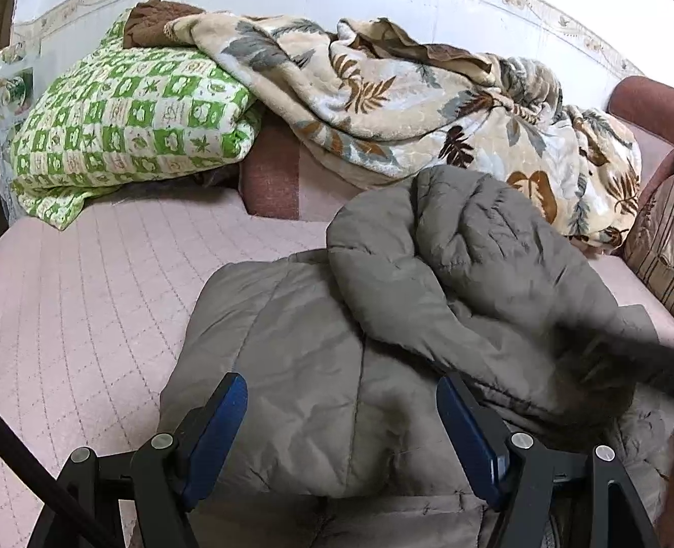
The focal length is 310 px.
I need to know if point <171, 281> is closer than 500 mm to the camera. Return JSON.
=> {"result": true}
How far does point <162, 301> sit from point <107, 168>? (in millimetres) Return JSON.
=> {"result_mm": 254}
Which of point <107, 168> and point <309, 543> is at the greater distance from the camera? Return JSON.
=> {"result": "point <107, 168>"}
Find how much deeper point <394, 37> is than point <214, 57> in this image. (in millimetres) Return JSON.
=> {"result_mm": 131}
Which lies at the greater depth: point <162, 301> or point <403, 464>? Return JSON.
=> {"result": "point <162, 301>"}
